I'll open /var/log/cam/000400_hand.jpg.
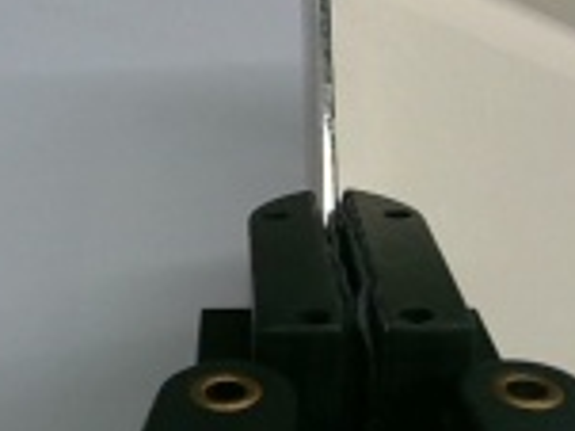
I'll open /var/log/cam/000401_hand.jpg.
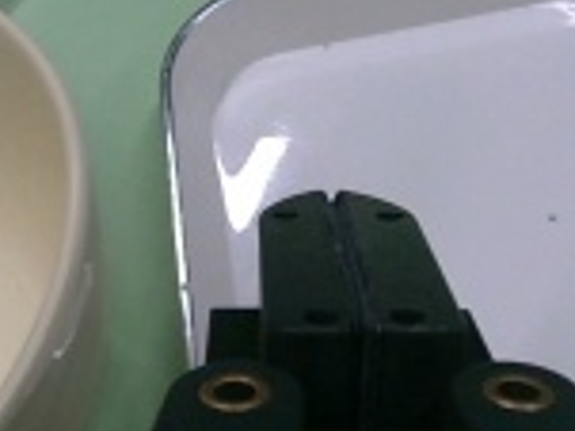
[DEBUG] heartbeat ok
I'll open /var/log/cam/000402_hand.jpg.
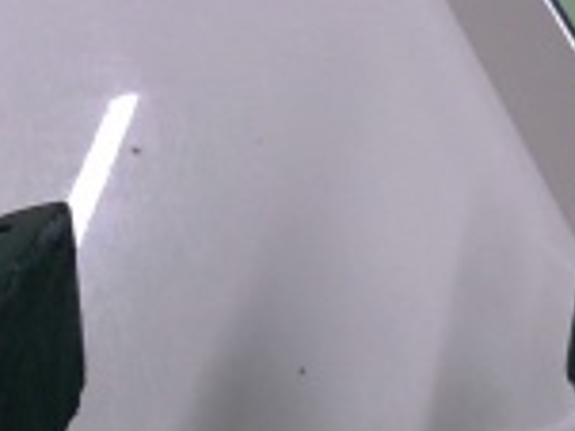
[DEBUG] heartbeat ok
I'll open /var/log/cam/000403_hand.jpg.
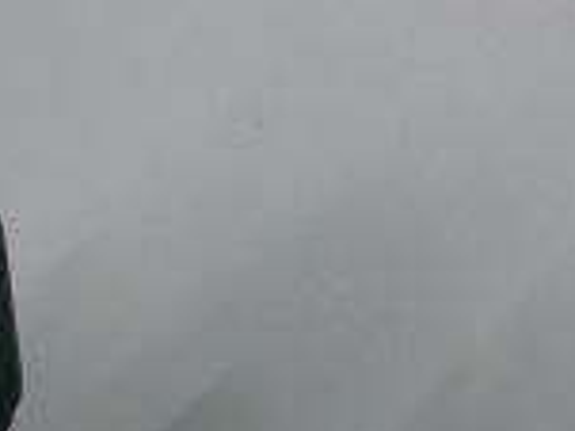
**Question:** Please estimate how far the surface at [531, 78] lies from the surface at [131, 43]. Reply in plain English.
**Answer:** Around 0.075 meters.

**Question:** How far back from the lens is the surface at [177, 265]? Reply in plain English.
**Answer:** Around 0.133 meters.

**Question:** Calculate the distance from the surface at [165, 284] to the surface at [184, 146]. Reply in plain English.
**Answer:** They're about 0.028 meters apart.

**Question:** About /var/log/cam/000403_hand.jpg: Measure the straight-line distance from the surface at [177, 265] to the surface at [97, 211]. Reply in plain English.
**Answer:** They're about 0.018 meters apart.

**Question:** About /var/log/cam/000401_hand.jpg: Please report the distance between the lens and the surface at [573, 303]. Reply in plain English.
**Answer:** About 0.172 meters.

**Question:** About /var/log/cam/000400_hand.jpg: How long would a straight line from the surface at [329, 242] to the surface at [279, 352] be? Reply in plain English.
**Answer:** 0.027 meters

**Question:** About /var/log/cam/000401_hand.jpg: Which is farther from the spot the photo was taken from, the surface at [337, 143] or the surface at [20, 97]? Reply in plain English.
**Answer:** It's the surface at [337, 143].

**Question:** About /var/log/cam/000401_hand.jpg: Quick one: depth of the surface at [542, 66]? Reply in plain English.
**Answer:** Roughly 0.210 meters.

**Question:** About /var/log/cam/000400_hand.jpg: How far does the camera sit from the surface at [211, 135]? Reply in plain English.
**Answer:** 0.219 meters from the camera.

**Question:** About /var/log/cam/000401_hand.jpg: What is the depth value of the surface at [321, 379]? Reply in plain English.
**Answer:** 0.084 meters or so.

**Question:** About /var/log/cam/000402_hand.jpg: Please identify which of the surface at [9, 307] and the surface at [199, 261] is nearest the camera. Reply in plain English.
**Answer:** Closer: the surface at [9, 307]

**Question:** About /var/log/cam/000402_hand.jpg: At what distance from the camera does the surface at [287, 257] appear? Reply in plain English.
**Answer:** It's about 0.143 meters away.

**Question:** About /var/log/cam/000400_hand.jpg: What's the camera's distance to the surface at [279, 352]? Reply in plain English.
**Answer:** 0.083 meters, roughly.

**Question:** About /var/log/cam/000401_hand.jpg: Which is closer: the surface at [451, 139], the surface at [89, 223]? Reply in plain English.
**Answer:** I'd say the surface at [89, 223].

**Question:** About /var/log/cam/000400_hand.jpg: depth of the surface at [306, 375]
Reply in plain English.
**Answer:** I'd estimate 0.083 meters.

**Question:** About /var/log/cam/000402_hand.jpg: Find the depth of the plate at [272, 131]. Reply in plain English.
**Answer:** I'd estimate 0.156 meters.

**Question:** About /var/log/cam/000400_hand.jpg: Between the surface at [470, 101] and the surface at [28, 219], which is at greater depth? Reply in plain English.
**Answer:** That's the surface at [470, 101].

